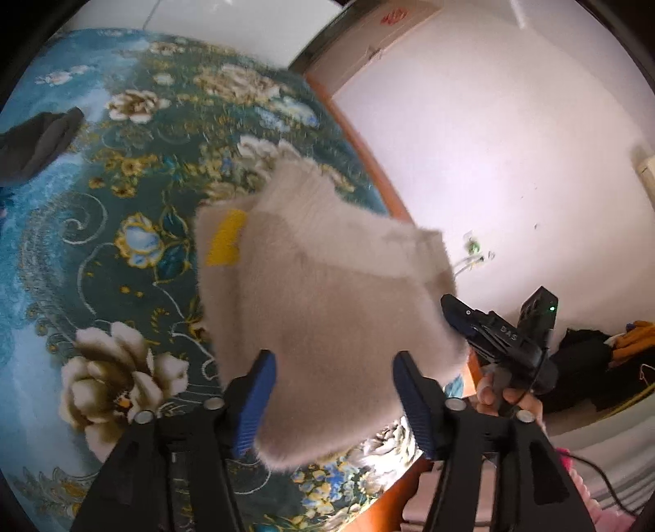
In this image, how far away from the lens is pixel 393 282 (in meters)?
0.238

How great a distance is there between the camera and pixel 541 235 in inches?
49.93

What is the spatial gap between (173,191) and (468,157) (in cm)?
197.5

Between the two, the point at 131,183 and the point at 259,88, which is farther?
the point at 259,88

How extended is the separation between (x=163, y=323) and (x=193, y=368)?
0.062 metres

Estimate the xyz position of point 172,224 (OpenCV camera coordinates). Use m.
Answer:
(-0.225, -0.088, 0.294)

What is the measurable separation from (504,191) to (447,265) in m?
1.681

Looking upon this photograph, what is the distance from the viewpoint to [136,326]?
214 millimetres

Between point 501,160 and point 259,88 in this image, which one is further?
point 501,160

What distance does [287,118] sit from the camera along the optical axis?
662mm

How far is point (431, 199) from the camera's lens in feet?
5.985

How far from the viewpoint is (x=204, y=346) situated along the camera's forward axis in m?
0.260

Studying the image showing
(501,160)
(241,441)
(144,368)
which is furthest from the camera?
(501,160)

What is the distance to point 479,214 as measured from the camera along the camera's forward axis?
5.150ft

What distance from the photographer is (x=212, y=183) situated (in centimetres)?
37.1

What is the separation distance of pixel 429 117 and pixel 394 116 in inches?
14.21

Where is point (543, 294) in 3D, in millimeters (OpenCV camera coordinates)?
(269, 10, 234)
